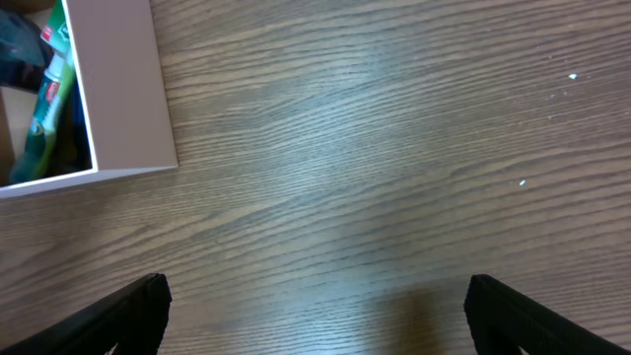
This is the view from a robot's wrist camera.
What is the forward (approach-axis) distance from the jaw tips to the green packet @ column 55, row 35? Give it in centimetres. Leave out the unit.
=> 24.5
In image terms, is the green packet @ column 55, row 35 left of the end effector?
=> yes
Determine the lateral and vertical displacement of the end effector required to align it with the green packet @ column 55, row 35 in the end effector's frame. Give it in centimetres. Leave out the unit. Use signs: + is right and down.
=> -23.8, -6.8
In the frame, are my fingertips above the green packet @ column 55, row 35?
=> no
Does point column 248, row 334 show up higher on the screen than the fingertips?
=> no
